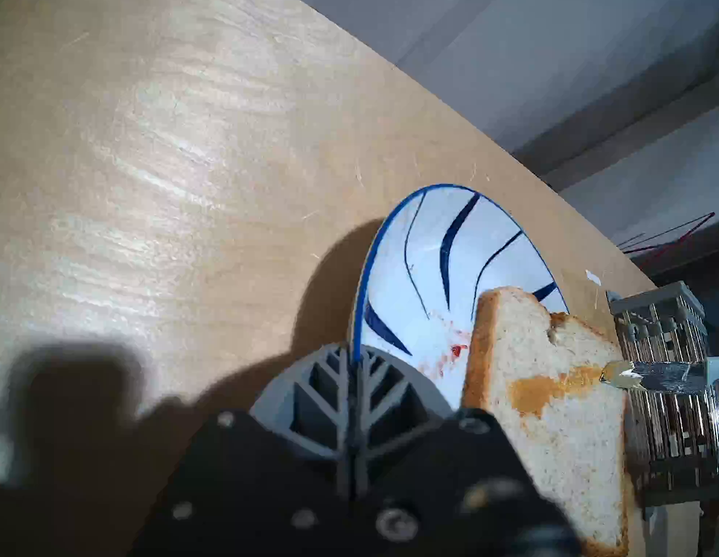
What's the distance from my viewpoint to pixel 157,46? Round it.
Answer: 6 inches
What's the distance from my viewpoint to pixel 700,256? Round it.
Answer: 123 inches
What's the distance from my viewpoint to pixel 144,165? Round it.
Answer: 5 inches
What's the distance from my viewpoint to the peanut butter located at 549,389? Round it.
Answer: 7 inches
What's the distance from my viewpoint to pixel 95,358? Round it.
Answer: 4 inches
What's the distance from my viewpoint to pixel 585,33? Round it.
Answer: 46 inches
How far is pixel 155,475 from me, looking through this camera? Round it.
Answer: 4 inches
